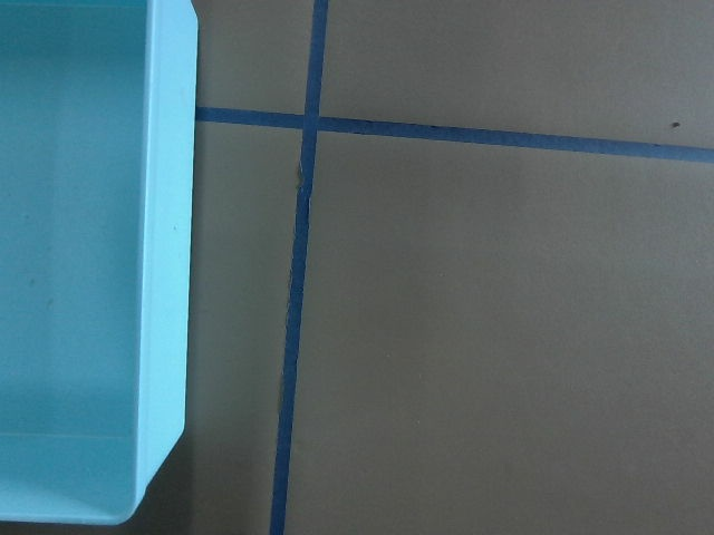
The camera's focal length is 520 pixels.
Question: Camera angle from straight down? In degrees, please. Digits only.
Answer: 1

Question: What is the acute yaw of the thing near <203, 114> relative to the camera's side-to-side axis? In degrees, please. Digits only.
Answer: 4

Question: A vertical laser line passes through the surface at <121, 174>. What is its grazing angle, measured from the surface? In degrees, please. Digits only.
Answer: 89

